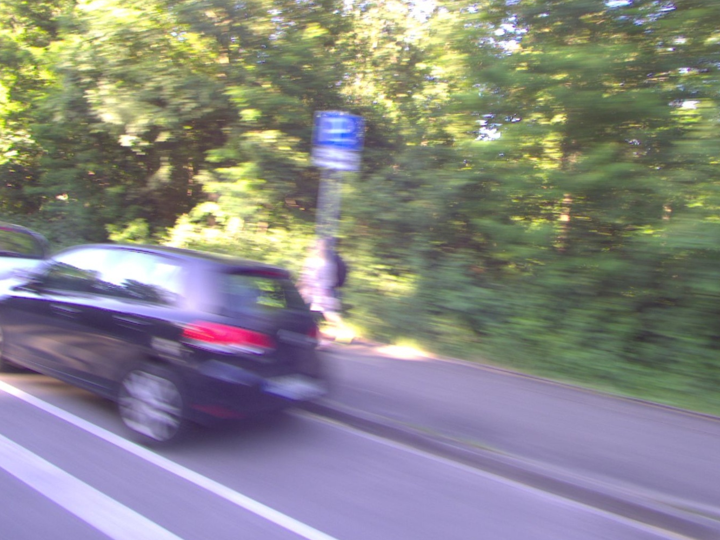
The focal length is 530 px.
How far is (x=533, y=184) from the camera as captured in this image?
1025 centimetres

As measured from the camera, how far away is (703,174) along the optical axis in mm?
8675

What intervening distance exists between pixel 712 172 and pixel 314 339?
25.1ft

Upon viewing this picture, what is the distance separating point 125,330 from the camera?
4.18 m

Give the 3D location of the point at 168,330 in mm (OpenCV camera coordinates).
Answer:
(-1466, 440, 4063)

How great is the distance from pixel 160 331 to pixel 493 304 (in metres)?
7.11

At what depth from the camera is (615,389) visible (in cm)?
750

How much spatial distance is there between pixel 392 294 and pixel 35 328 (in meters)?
6.98

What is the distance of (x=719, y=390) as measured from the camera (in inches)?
306

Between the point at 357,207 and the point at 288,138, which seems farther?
the point at 288,138

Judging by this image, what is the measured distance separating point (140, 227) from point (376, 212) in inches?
311

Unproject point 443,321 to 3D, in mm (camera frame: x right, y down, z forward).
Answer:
(1452, 855, 9274)

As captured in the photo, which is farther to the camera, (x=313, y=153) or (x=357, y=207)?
(x=313, y=153)

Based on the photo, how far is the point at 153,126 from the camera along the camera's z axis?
1326 cm

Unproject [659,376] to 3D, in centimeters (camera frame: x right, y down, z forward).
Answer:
(455, 155, 812)

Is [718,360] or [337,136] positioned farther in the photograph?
[718,360]

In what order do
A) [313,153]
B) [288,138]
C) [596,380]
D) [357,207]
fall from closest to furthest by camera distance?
[596,380] → [357,207] → [288,138] → [313,153]

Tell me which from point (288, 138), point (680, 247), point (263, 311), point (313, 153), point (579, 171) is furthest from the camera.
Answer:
point (313, 153)

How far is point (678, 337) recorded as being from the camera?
834 centimetres

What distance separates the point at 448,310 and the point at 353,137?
4457mm

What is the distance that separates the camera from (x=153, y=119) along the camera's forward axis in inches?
488

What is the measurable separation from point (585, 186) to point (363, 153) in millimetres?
6604

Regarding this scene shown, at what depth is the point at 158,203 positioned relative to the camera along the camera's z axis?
16.9 meters
